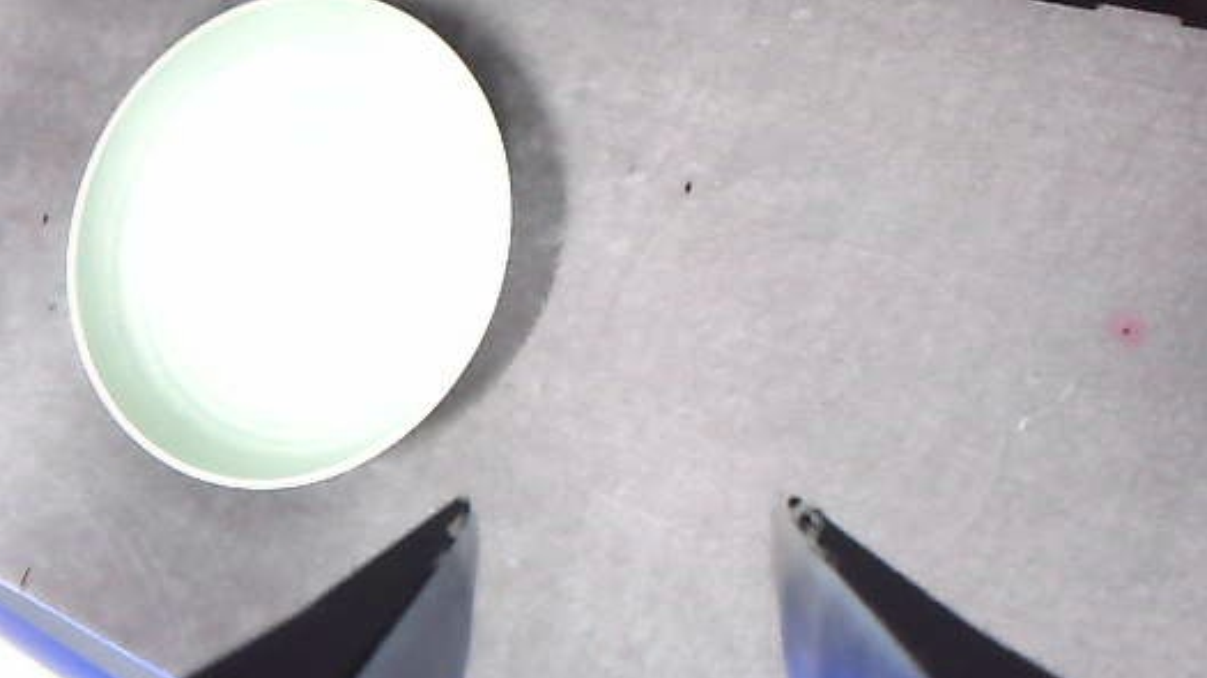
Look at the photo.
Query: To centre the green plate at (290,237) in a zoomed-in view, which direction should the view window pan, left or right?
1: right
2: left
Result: 2: left
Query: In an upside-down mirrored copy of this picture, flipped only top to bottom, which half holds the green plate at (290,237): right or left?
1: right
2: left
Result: 2: left
